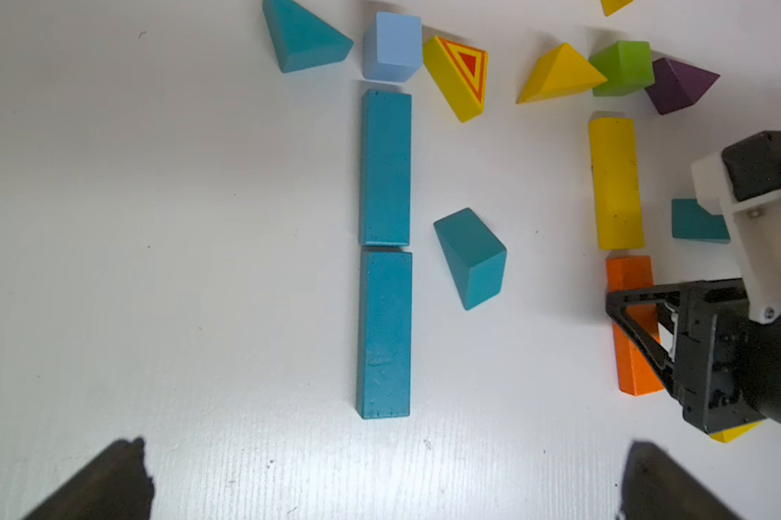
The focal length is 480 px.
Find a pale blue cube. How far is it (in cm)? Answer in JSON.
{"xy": [391, 48], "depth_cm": 28.8}
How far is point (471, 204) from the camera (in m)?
0.326
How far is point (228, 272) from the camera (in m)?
0.273
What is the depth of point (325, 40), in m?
0.276
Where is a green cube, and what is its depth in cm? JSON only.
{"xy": [622, 66], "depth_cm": 34.4}
